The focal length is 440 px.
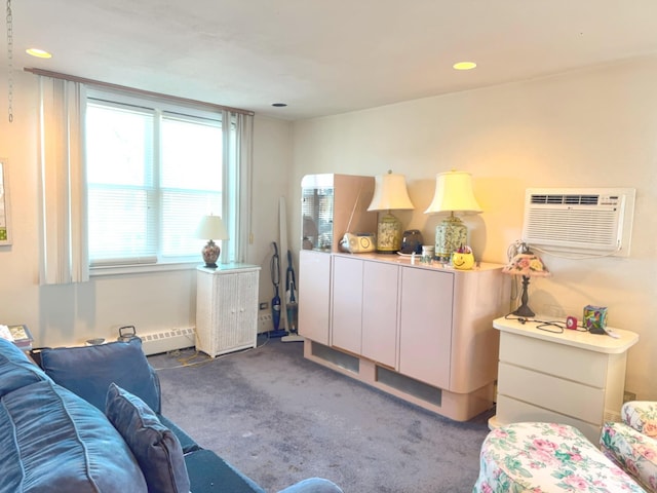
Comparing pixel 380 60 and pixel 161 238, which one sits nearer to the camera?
pixel 380 60

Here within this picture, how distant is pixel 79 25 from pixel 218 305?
2517mm

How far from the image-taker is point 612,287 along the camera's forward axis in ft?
9.28

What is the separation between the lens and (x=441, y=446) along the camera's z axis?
9.00ft

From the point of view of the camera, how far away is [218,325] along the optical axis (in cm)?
421

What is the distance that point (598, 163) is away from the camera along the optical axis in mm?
2863

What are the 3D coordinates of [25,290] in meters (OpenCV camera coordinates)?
(-2.44, 0.35, 3.57)

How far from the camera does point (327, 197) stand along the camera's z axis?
13.3ft

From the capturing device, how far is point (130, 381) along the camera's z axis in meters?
2.03

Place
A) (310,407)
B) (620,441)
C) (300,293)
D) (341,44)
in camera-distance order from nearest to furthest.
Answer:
(620,441), (341,44), (310,407), (300,293)

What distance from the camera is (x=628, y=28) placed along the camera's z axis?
2.26 metres

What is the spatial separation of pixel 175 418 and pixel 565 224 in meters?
2.92

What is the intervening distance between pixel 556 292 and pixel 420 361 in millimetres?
1064

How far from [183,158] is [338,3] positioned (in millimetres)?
2790

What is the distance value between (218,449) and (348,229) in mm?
2143

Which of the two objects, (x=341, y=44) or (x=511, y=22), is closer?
(x=511, y=22)

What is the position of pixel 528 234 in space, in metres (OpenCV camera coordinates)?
(1.41, -0.08, 3.13)

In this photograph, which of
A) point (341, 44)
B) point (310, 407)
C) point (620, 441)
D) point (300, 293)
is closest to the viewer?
point (620, 441)

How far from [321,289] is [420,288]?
112 cm

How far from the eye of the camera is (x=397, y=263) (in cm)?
336

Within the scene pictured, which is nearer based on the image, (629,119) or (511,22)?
(511,22)

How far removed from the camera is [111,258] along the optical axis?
4.00m

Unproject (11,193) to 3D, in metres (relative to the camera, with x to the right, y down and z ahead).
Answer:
(-2.47, -0.41, 3.46)
